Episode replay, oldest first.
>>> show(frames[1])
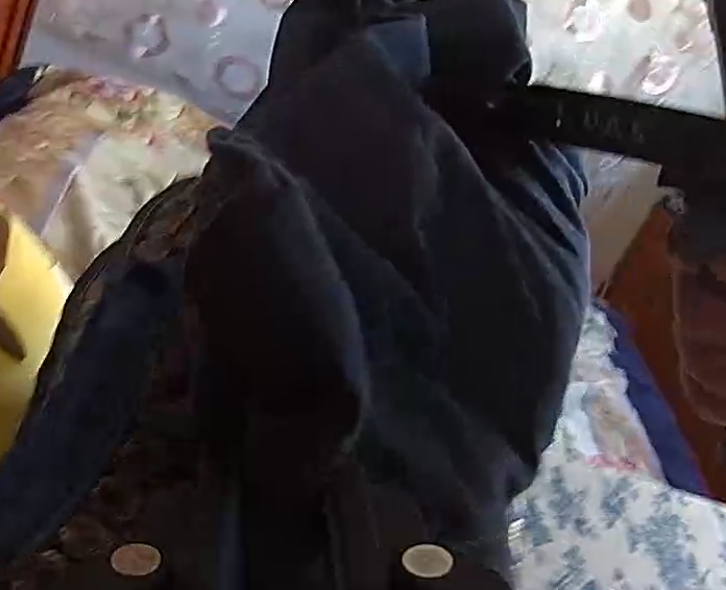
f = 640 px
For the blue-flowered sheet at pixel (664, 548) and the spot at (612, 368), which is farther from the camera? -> The spot at (612, 368)
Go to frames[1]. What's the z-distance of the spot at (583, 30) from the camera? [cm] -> 182.4 cm
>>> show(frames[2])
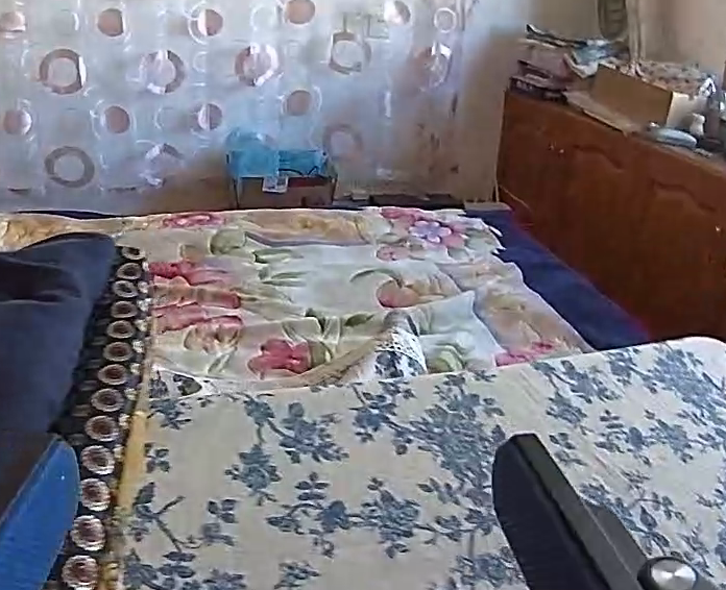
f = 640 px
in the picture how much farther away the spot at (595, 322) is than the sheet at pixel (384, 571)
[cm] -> 82.4 cm
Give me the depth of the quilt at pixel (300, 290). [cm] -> 111.3 cm
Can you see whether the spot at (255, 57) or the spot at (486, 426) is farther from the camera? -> The spot at (255, 57)
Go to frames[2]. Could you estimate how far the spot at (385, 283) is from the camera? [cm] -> 118.1 cm
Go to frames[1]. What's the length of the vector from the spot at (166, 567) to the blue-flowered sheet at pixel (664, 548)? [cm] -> 38.7 cm
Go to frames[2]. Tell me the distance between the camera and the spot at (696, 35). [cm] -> 178.0 cm
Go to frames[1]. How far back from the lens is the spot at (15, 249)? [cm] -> 36.2 cm
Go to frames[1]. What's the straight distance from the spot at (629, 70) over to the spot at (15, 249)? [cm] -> 200.5 cm
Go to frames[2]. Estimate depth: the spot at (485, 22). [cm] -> 206.1 cm
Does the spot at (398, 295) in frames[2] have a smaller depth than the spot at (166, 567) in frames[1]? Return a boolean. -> False
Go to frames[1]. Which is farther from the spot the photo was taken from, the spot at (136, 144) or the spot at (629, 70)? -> The spot at (629, 70)
